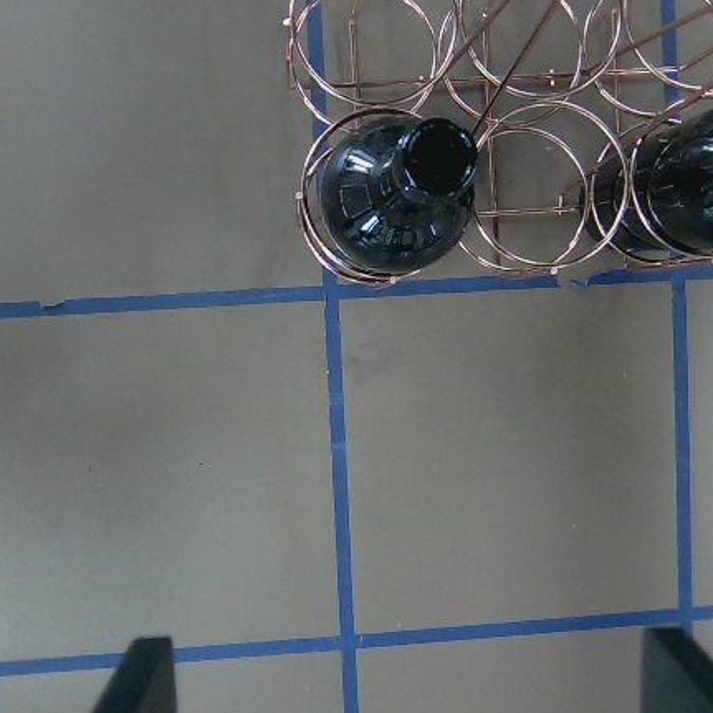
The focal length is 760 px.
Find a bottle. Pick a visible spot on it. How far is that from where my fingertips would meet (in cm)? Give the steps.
Where the fingertips would meet: at (404, 648), depth ≈ 16.0 cm
Bottle: at (387, 225), depth ≈ 32.9 cm
Ahead = object depth - fingertip depth = 32.9 - 16.0 = 16.9 cm
Right of the fingertips ≈ 0.4 cm
Down from the fingertips ≈ -11.8 cm
Distance = √(ahead² + right² + down²) = √(16.9² + 0.4² + (-11.8)²) = 20.6 cm
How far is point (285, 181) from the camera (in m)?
0.51
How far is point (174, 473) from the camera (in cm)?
51.3
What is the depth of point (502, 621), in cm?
53.4
